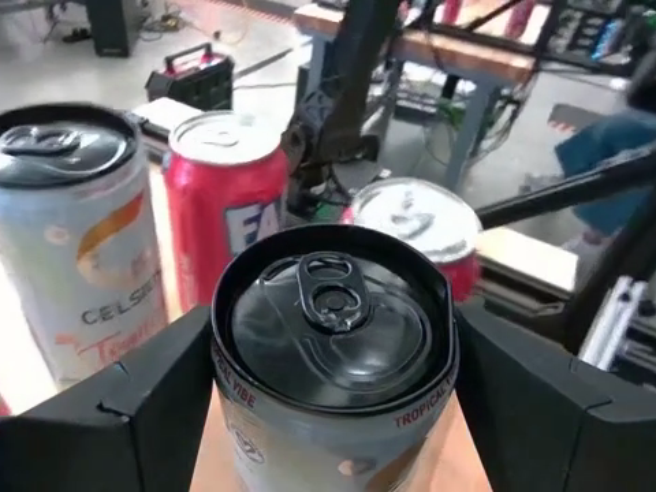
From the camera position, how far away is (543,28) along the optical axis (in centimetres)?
144.2

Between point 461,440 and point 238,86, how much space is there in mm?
2997

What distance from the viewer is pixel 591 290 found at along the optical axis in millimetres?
464

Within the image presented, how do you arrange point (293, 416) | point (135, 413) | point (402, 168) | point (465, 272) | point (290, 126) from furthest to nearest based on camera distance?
point (402, 168)
point (290, 126)
point (465, 272)
point (293, 416)
point (135, 413)

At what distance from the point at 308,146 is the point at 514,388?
0.472m

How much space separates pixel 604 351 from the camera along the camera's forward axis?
43.4 centimetres

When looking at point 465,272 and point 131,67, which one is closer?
point 465,272

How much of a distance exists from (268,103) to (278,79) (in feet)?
1.345

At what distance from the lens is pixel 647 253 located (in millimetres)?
419

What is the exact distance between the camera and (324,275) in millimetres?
103

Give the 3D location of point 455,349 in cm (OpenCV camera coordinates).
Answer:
(2.5, 2.1, 9.1)

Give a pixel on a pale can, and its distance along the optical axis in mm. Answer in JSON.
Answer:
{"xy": [56, 231], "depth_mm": 125}

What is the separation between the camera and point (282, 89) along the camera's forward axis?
3.070 m

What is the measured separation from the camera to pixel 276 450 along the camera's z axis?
0.087 meters

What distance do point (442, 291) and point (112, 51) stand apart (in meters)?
3.817

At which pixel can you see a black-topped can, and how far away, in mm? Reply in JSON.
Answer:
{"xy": [330, 336], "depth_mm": 90}

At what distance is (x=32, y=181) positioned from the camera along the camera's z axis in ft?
0.388

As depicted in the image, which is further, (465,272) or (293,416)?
(465,272)

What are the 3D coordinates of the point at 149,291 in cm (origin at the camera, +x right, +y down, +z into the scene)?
(-7.0, 1.8, 16.9)
